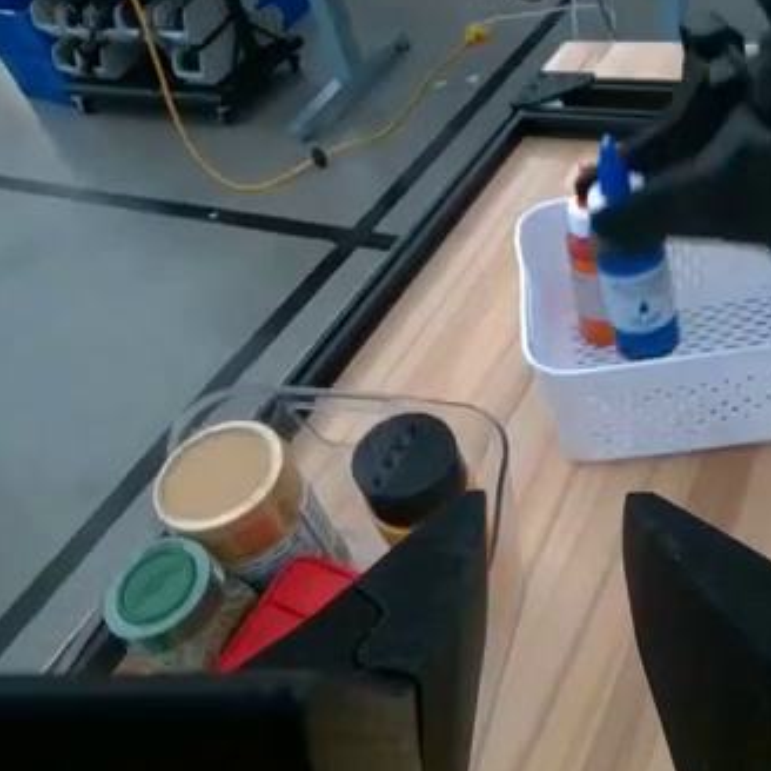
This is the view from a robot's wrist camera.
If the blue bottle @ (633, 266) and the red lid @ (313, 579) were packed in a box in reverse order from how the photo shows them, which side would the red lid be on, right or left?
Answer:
Right.
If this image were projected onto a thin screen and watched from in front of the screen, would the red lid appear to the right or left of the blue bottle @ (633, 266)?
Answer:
Left.
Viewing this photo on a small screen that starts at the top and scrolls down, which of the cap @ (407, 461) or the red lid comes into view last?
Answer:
The red lid.
